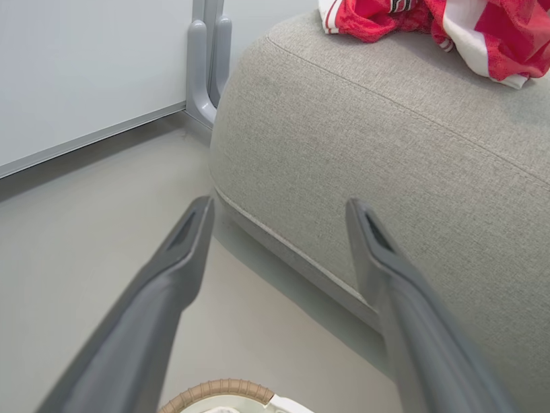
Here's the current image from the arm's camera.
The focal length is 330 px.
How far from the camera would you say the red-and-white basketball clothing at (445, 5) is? 11 in
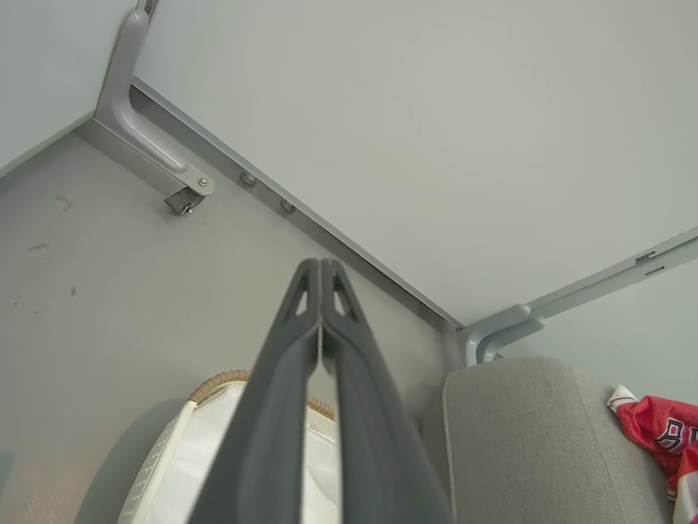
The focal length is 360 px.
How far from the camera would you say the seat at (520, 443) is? 21 in
